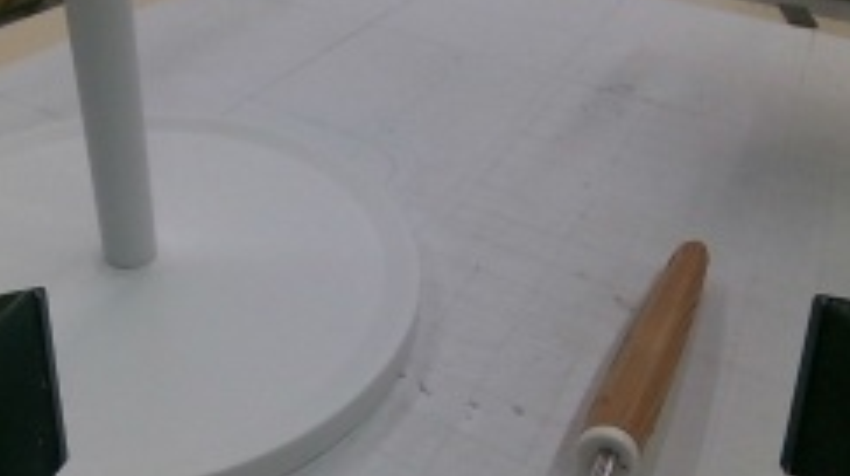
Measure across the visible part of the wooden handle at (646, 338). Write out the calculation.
Physical size ≈ 1.7 cm
Opposite edges: (627, 331), (679, 351)
Size in pixels = √((679 − 627)² + (351 − 331)²) = 56 px
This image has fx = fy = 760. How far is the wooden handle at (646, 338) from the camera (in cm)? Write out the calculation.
Depth = focal length × physical size ÷ size in pixels = 760 × 1.7 ÷ 56 = 23.1 cm
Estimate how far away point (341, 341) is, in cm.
24.8
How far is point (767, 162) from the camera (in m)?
0.38
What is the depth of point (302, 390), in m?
0.23
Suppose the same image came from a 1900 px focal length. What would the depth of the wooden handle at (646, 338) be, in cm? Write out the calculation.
Depth = focal length × physical size ÷ size in pixels = 1900 × 1.7 ÷ 56 = 57.7 cm
